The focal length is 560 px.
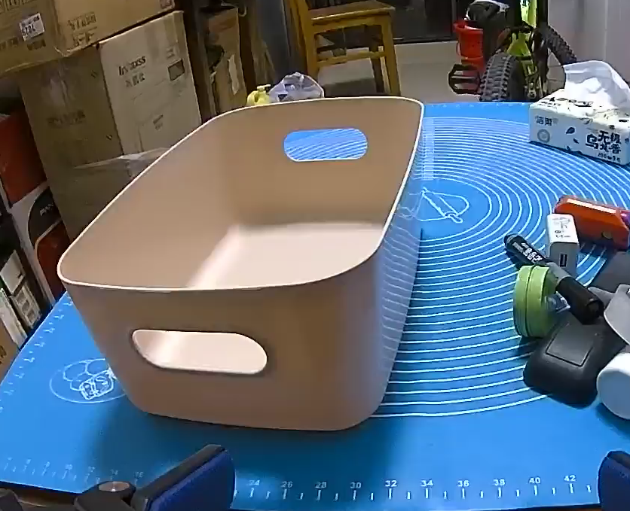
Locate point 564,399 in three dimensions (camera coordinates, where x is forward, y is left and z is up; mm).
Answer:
(307, -149, -86)

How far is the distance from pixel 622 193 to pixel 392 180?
0.244m

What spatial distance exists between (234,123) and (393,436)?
337 mm

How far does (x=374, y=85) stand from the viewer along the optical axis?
261.7 centimetres

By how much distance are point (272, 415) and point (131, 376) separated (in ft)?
0.301

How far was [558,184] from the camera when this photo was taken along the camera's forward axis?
0.551 m

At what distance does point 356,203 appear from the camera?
53.4cm

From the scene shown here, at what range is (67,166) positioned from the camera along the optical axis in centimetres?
119.2

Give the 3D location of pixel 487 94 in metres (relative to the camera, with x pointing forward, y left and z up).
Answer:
(0.869, -0.272, 0.271)

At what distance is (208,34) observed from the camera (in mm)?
1650

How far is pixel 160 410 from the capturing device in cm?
34.4

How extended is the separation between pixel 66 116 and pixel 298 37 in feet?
4.148

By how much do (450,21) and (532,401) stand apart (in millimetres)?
3308

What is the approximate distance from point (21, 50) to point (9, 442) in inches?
34.69

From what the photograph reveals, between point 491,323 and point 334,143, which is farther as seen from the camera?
point 334,143

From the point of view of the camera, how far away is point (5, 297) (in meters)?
1.148

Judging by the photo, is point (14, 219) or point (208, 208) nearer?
point (208, 208)

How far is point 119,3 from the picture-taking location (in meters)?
1.084

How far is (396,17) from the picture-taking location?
3.210m

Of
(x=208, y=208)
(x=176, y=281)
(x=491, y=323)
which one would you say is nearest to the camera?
(x=491, y=323)

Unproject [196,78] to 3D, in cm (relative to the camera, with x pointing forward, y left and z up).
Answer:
(148.6, 33.9, 48.9)

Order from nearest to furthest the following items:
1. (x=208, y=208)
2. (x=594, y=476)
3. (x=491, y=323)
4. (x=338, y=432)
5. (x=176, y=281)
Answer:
1. (x=594, y=476)
2. (x=338, y=432)
3. (x=491, y=323)
4. (x=176, y=281)
5. (x=208, y=208)

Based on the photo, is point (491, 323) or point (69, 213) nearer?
point (491, 323)
